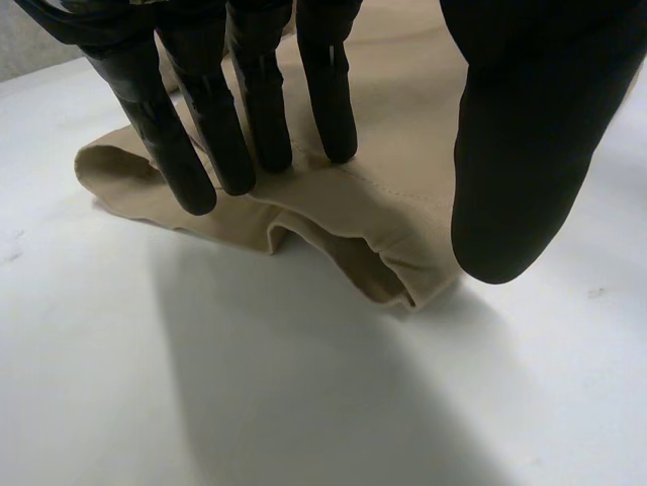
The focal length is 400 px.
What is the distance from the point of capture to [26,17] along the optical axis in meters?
0.60

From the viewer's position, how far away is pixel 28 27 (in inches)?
23.90
